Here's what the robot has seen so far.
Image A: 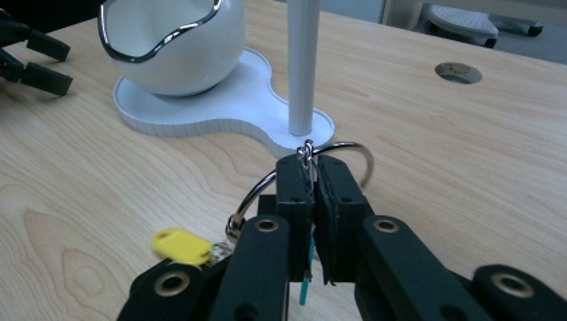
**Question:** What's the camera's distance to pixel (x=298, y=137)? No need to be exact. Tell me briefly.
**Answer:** Pixel (x=298, y=137) sits about 243 millimetres away.

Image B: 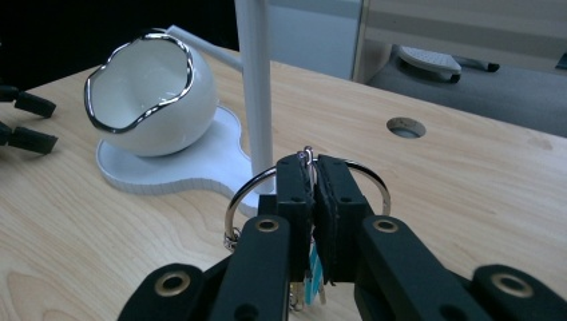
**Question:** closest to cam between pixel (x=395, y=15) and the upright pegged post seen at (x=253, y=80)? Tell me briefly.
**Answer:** The upright pegged post seen at (x=253, y=80) is in front.

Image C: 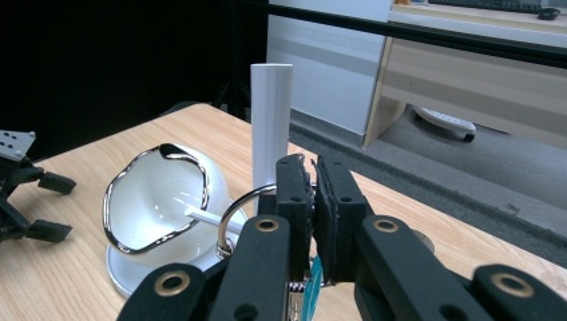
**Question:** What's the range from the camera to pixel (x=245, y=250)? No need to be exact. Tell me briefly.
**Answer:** Roughly 62 millimetres.

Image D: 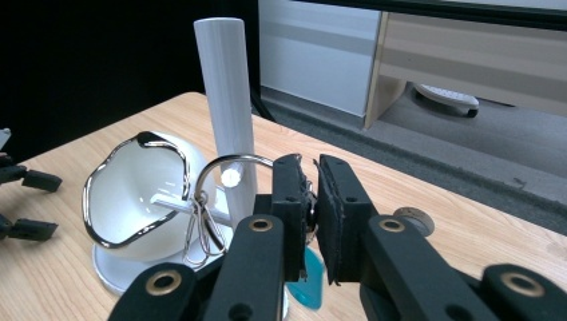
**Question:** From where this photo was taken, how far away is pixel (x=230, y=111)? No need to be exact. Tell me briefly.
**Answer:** About 133 millimetres from the camera.

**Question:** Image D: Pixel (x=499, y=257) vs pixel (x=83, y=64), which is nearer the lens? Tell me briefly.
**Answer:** That's pixel (x=499, y=257).

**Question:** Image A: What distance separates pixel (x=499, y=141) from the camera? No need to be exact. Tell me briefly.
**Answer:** Around 249 millimetres.

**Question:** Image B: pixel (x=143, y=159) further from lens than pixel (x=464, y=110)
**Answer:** no

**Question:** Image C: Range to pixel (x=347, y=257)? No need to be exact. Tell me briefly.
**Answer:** 80 millimetres, roughly.

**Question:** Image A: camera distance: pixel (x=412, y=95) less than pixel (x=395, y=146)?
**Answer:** no

